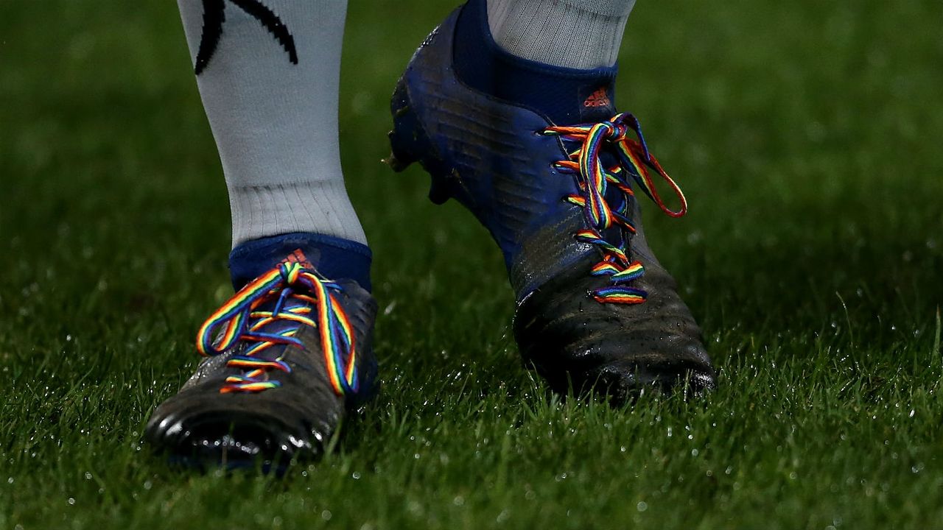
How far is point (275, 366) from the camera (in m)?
5.458
